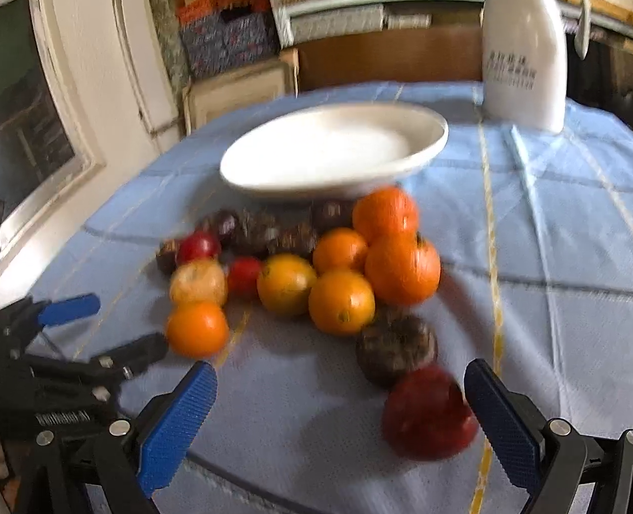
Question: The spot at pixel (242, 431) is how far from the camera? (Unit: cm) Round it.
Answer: Around 14 centimeters

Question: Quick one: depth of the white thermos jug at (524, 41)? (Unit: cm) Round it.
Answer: Around 27 centimeters

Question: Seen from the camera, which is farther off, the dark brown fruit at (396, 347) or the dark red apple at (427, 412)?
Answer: The dark brown fruit

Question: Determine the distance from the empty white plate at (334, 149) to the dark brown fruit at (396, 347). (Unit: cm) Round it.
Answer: Around 29 centimeters

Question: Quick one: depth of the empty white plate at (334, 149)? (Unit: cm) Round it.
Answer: Around 37 centimeters

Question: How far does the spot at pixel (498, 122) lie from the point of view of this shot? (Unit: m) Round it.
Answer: Around 0.37 meters

